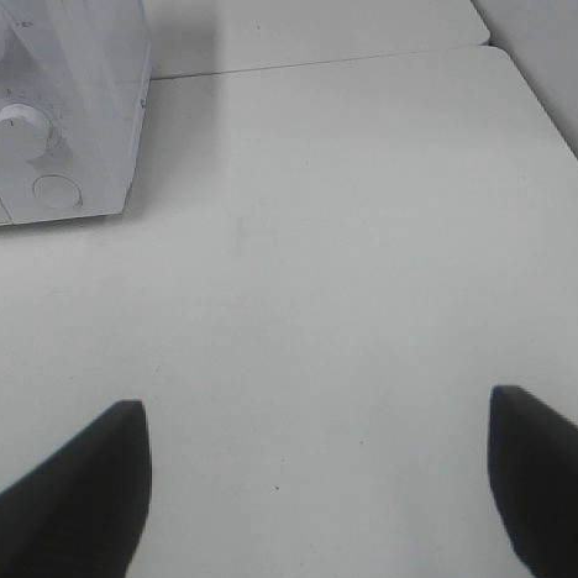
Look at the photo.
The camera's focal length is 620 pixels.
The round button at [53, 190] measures 1.4 in across.
